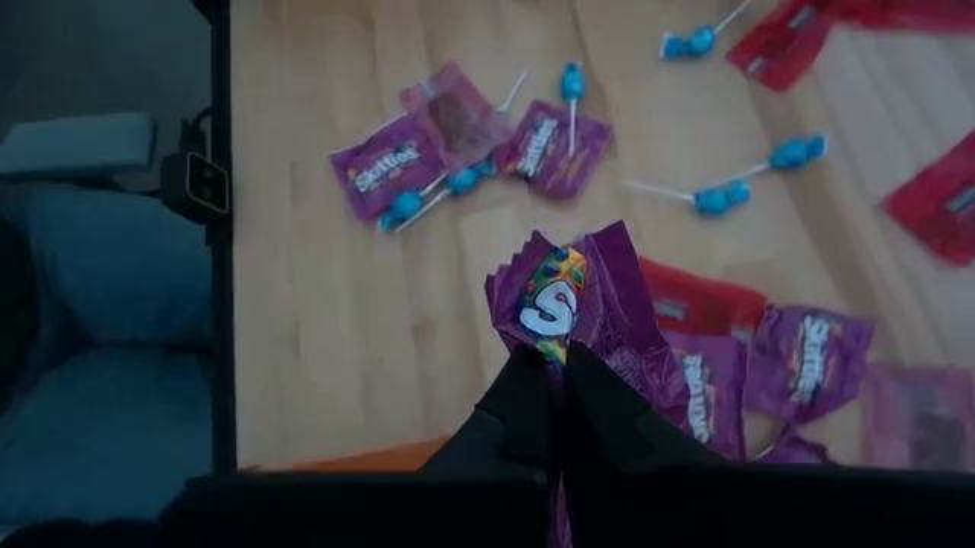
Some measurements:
the red packet seen at (933, 204) ↔ the purple candy packet seen at (537, 160) distance (m)	0.280
grip width for the purple candy packet seen at (537, 160) (m)	0.072
depth at the purple candy packet seen at (537, 160) (m)	0.393
measured depth of the red packet seen at (933, 204) (m)	0.342
